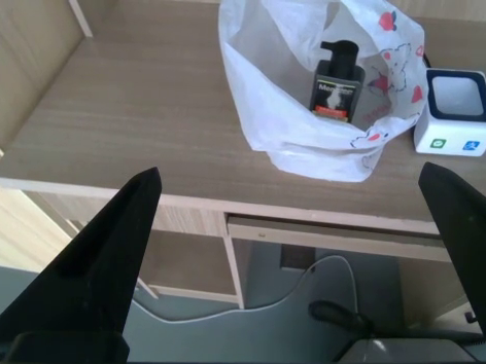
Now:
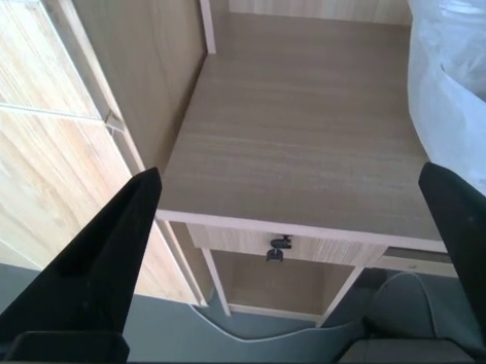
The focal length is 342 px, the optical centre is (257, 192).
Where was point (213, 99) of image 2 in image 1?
[77, 78]
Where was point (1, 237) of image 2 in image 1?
out of view
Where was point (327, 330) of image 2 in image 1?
[253, 312]
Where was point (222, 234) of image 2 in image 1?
[76, 203]
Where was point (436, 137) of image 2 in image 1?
[239, 104]
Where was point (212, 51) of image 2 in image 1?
[88, 35]
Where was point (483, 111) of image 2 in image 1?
[255, 75]
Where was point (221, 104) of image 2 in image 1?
[84, 82]
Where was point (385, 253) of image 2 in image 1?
[228, 220]
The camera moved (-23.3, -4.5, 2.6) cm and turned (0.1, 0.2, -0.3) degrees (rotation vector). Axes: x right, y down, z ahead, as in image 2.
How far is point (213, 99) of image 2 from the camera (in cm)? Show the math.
In image 1: (77, 78)
Lens distortion: small
With the camera's turn undone = (77, 78) rotated by (-0.1, -0.2, 0.3) degrees = (76, 78)
Parallax in x = 76 - 213 = -137 px
Pixels from centre = 76 - 257 = -181 px
Depth = (focal length * move right - pixels from centre * move ahead) / parallax = (342 * (-23.3) - (-181) * 2.6) / (-137) = (-7968.6 - (-470.6)) / (-137) = -7498 / (-137) = 54.7 cm
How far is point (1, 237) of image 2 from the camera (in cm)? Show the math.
In image 1: out of view, so can't triangulate
Depth by eye ≈ 79.3 cm
